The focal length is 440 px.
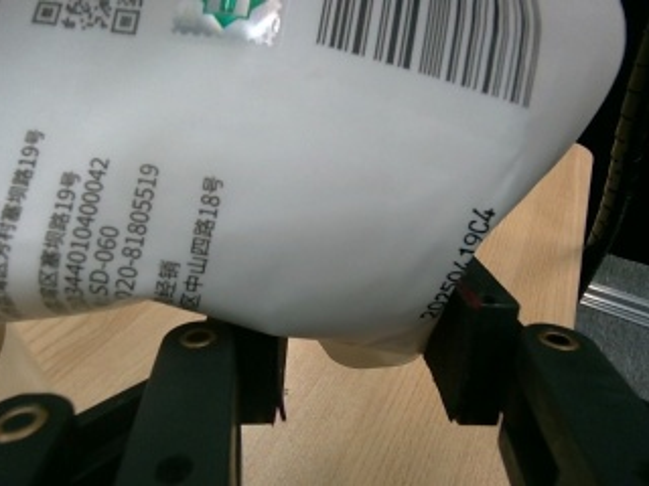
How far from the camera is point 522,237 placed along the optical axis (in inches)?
10.48

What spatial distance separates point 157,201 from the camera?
0.185 feet

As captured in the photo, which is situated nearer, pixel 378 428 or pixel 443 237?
pixel 443 237

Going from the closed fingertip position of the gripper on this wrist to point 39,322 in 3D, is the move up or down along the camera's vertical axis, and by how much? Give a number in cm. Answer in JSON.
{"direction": "down", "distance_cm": 3.0}

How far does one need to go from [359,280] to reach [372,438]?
0.12 meters

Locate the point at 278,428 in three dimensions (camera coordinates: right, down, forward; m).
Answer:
(-0.018, 0.071, 0.167)

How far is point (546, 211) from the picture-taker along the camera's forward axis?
288 millimetres

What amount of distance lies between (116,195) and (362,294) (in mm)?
36

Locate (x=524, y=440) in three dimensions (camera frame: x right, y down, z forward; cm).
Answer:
(3.2, 3.1, 7.0)

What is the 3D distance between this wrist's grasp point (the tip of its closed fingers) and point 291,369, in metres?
0.09

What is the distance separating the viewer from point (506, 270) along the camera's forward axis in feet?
0.80

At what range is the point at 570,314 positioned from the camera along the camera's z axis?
21.9cm

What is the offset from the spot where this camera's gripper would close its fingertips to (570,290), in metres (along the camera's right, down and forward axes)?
(0.122, 0.017, 0.118)

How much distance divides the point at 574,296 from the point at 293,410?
15.6 centimetres

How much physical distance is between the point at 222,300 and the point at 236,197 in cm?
1.5

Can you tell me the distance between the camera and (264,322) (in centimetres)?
6.5

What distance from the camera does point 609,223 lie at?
22.1cm

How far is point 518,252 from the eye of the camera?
256 millimetres

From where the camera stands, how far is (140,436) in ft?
0.16

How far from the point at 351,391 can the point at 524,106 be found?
0.14m

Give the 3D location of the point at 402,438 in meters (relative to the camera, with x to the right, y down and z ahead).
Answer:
(0.029, 0.074, 0.167)

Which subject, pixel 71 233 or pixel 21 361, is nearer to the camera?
pixel 71 233

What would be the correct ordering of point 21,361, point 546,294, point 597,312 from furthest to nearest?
point 597,312 > point 546,294 > point 21,361

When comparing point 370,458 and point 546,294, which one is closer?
point 370,458

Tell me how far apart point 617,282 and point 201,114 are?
1.31 metres

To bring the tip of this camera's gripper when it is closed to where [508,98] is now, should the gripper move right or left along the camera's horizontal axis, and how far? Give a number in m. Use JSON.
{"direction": "right", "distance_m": 0.020}

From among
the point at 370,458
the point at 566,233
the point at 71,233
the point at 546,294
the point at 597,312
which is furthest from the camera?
the point at 597,312
